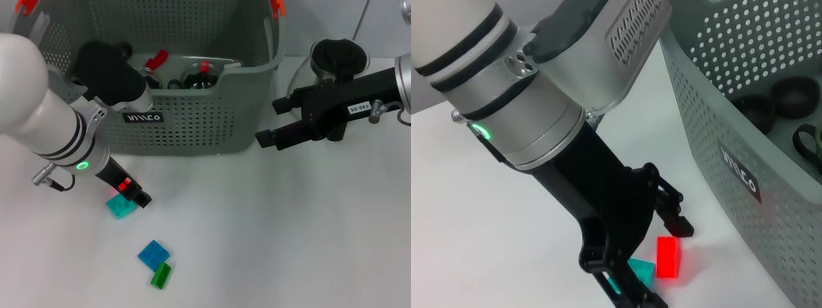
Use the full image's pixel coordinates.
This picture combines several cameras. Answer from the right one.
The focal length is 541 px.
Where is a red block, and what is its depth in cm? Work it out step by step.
Position in the image: (665, 256)
Edge pixels: (669, 236), (669, 278)
Apparent size = 278 − 236 = 42 px
Actual size ≈ 3.1 cm
Distance = focal length × actual size / apparent size = 541 × 3.1 / 42 = 39.9 cm
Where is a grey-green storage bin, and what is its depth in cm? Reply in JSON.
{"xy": [784, 222], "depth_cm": 30.9}
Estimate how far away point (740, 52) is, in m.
0.512
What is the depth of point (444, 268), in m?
0.479
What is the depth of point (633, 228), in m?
0.343
